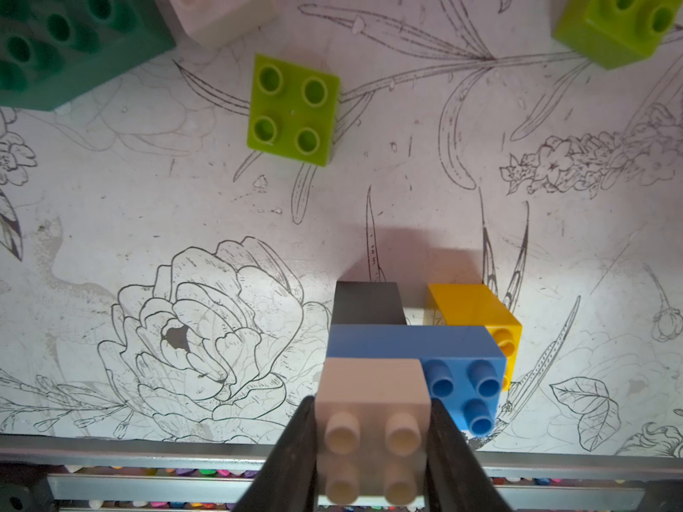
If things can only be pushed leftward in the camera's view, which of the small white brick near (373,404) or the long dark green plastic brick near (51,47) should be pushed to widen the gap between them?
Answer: the long dark green plastic brick
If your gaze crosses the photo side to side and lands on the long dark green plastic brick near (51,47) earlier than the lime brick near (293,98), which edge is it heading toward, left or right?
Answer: right
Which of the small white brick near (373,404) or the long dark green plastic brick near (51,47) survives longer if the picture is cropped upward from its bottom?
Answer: the long dark green plastic brick
